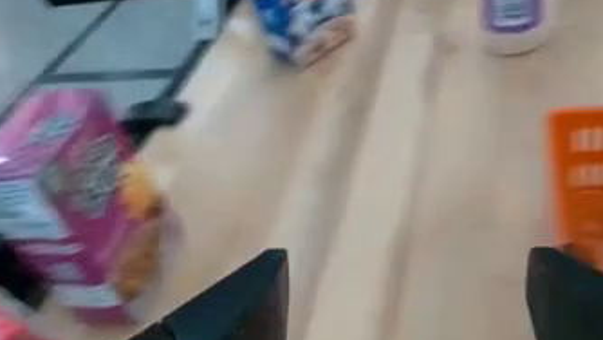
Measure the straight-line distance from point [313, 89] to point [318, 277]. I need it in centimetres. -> Around 19.3 cm, point to point.
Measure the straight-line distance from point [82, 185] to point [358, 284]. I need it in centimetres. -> Around 15.6 cm, point to point.
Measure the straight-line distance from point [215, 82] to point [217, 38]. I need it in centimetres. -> Around 8.2 cm, point to point.
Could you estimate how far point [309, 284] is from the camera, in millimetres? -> Point [309, 284] sits about 341 mm away.
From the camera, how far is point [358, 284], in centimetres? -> 33.1 cm from the camera.
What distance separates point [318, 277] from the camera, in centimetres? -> About 34.2 cm from the camera.
